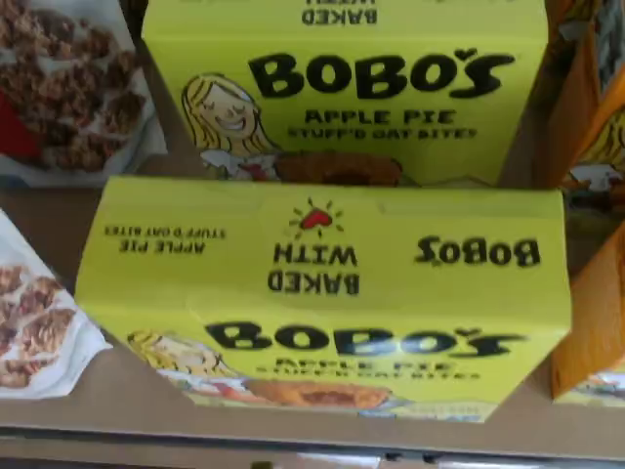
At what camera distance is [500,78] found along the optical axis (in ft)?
0.775

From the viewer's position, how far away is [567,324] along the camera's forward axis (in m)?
0.177

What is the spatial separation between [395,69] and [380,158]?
60 millimetres

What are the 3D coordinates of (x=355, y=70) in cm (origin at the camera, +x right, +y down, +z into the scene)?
(1.4, -7.0, 23.8)

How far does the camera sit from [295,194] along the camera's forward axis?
0.646ft

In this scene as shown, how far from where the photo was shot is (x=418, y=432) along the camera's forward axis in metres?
0.308

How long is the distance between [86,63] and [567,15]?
9.96 inches

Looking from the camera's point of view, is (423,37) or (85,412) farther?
(85,412)

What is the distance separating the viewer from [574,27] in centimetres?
32.0

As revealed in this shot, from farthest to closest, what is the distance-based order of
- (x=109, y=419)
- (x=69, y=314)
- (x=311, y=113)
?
1. (x=109, y=419)
2. (x=69, y=314)
3. (x=311, y=113)

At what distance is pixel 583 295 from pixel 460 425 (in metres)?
0.094

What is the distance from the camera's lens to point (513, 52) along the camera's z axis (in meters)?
0.224

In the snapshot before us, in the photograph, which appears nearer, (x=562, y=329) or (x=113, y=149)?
(x=562, y=329)

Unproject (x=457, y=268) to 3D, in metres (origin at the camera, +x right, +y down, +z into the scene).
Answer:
(0.042, 0.007, 0.183)

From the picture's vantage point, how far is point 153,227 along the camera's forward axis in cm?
19.6

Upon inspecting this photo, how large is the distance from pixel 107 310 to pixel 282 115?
12.2cm

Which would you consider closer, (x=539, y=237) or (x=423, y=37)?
(x=539, y=237)

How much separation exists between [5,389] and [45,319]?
55 mm

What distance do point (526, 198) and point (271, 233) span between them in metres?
0.083

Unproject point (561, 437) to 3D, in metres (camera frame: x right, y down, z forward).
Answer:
(0.122, 0.097, 0.301)

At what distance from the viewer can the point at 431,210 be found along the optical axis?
191 millimetres

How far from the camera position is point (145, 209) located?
0.199 meters

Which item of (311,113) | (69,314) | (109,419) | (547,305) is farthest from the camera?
(109,419)
